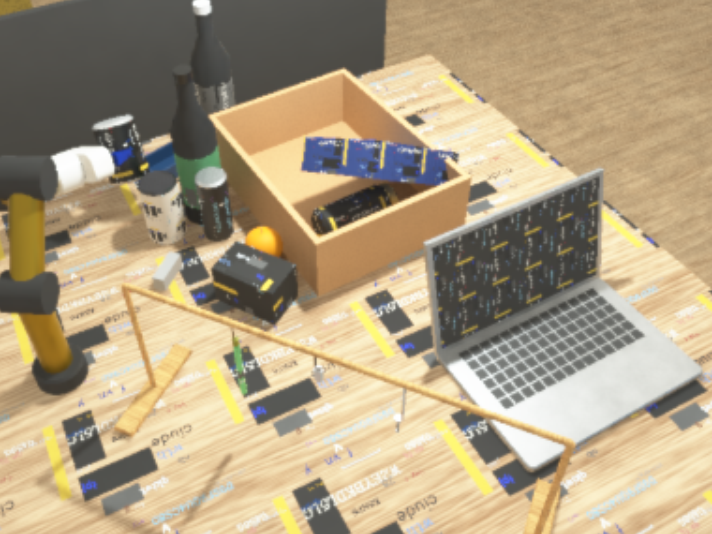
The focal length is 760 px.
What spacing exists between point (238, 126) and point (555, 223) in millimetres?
624

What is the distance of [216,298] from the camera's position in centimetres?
124.1

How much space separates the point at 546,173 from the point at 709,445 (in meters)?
0.58

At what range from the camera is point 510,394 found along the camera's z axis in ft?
3.65

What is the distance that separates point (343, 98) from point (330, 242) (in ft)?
1.54

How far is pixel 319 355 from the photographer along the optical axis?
879 millimetres

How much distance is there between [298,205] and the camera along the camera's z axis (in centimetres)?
139.8

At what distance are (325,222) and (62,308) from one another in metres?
0.45

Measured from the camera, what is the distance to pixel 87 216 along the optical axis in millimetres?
1378

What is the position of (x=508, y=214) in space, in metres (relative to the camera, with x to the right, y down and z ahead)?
(0.217, -0.077, 1.104)

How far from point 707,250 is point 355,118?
1.29 m

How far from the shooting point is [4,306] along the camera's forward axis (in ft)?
3.21

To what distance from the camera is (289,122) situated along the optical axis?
4.923 feet

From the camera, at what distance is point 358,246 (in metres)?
1.22

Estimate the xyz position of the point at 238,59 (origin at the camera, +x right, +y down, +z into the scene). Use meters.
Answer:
(-0.279, -0.495, 1.774)

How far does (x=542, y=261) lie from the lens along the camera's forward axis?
3.879ft

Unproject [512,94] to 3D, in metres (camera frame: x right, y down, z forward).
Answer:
(0.578, -0.643, 2.837)
